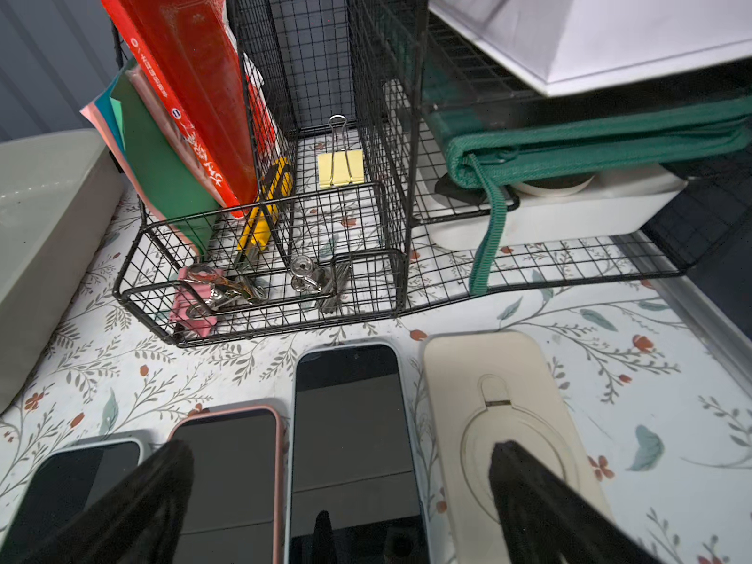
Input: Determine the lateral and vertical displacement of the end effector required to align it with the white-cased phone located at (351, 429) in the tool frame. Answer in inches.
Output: Move 0.1 in right and 3.1 in down.
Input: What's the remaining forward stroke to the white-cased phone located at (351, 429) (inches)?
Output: 2.9 in along the approach axis.
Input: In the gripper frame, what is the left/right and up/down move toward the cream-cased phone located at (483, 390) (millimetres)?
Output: You'd move 88 mm right and 64 mm down.
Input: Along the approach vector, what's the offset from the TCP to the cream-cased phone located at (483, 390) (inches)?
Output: About 3.5 in.
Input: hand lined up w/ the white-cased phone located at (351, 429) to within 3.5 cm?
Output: nope
